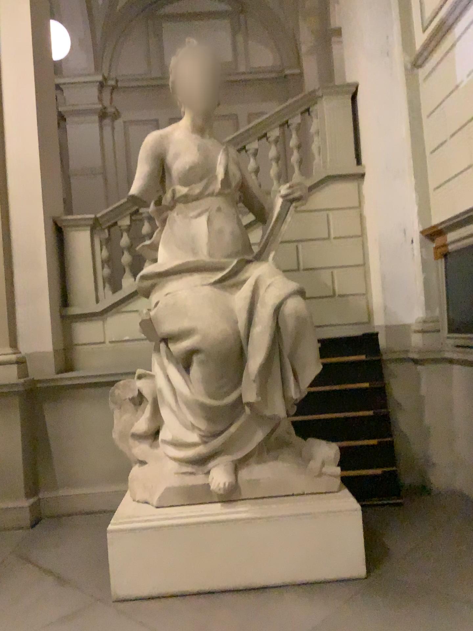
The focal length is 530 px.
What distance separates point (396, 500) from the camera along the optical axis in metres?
4.55

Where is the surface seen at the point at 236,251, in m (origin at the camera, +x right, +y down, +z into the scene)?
(0.01, -0.40, 3.70)

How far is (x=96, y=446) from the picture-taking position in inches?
195

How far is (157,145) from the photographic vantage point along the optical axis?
372 centimetres

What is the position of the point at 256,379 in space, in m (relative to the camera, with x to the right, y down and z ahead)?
(0.12, 0.43, 3.16)

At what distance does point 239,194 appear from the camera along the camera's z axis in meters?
4.08

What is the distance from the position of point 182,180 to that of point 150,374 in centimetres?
139

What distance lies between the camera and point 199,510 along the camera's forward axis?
3314mm

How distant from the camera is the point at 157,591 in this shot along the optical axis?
10.6ft

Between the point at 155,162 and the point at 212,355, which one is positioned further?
the point at 155,162

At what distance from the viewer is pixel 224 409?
3.26 metres

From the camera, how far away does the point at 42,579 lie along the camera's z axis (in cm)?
358

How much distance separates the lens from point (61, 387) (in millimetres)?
4910

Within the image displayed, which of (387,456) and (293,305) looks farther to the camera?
(387,456)

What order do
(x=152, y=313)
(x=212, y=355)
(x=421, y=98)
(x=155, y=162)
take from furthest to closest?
(x=421, y=98) → (x=155, y=162) → (x=152, y=313) → (x=212, y=355)

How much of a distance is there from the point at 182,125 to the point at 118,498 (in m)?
3.31

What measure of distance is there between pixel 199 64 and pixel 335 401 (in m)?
3.01

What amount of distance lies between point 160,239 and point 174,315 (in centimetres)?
68

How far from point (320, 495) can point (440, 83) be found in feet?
11.4

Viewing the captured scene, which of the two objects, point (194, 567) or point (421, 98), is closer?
point (194, 567)

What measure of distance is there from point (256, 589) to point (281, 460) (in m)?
0.78

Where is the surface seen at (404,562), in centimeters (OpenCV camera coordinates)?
(111, 166, 345)

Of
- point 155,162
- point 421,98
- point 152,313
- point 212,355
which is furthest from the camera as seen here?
point 421,98
